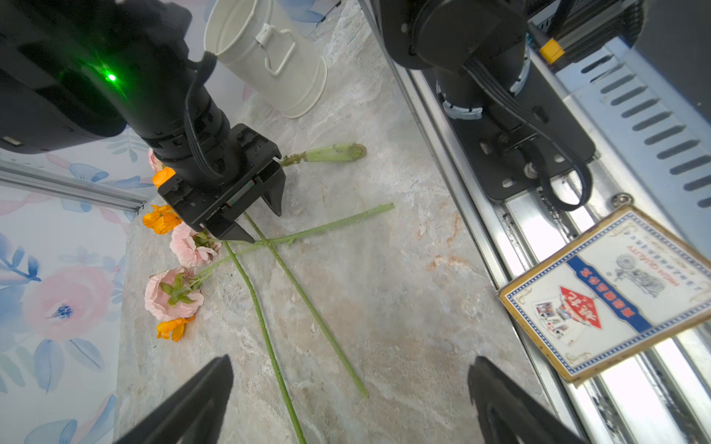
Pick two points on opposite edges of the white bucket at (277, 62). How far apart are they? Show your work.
Actual size ~ 8.0 cm
Edges: (242, 80), (290, 22)
Apparent size = sqrt((290 - 242)**2 + (80 - 22)**2) = 75 px
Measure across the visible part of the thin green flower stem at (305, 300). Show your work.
Actual size ~ 25.9 cm
Edges: (251, 218), (367, 395)
Apparent size = sqrt((367 - 251)**2 + (395 - 218)**2) = 212 px
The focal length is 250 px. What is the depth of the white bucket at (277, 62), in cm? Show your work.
Depth = focal length * actual size / apparent size = 250 * 8.0 / 75 = 26.7 cm
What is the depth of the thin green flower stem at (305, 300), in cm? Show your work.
Depth = focal length * actual size / apparent size = 250 * 25.9 / 212 = 30.5 cm
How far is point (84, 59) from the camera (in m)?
0.128
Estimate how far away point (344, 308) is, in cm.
25.7
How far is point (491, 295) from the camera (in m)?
0.192
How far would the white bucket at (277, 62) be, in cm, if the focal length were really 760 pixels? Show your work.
Depth = focal length * actual size / apparent size = 760 * 8.0 / 75 = 81.1 cm
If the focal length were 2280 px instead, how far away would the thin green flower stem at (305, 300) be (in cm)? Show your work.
Depth = focal length * actual size / apparent size = 2280 * 25.9 / 212 = 278.5 cm
